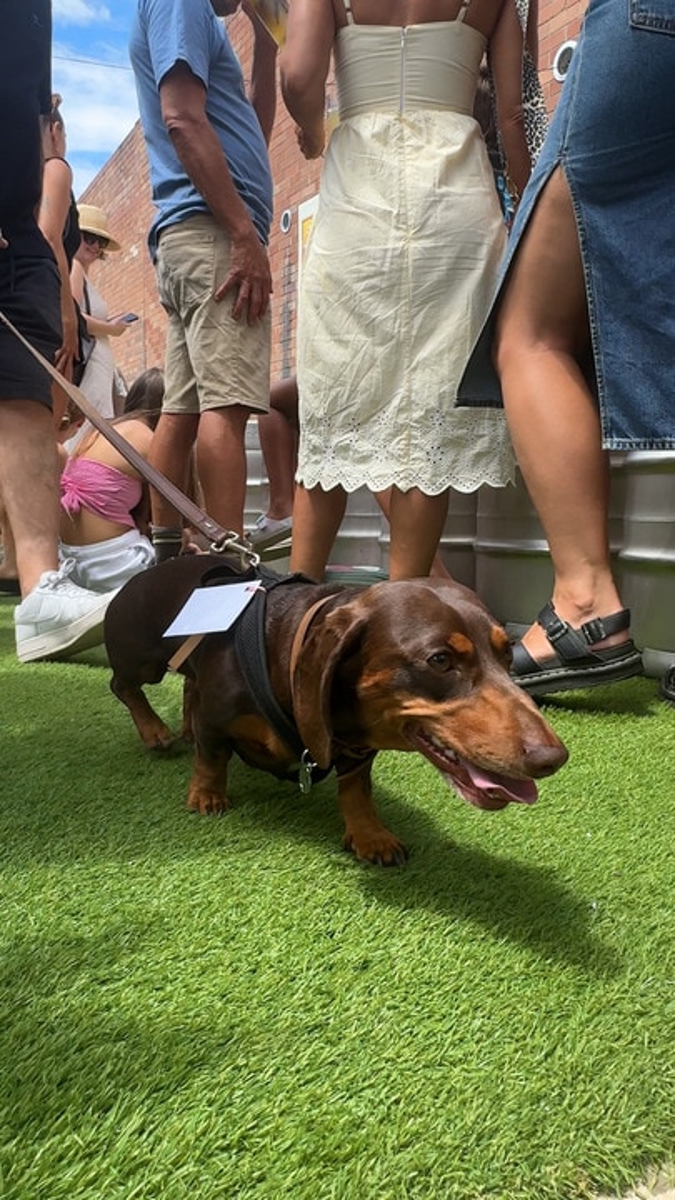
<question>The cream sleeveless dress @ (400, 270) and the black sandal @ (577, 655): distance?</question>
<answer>approx. 0.74 m</answer>
